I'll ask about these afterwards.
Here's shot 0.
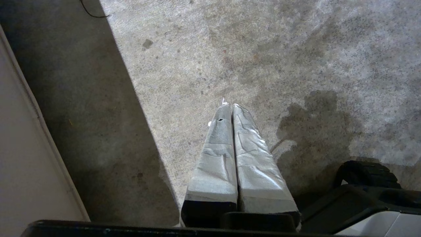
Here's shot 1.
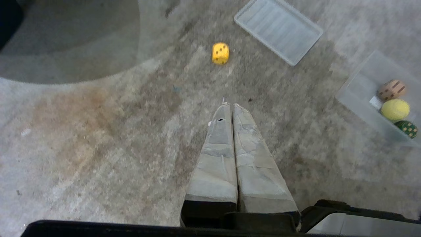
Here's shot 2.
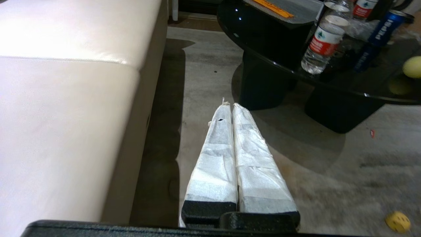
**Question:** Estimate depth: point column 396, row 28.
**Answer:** 74.8 cm

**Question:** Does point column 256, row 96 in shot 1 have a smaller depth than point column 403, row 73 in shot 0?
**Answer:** nope

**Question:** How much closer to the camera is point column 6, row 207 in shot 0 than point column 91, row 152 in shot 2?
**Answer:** 7.3 cm

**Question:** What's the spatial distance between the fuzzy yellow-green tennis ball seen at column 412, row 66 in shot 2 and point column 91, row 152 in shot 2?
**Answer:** 87.8 cm

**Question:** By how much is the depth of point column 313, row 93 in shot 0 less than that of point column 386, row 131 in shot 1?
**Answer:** 13.7 cm

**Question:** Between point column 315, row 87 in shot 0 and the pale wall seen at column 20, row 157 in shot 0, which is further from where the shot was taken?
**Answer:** point column 315, row 87 in shot 0

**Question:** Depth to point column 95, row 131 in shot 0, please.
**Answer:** 53.0 cm

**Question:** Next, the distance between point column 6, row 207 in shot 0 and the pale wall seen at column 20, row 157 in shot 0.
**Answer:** 7.3 cm

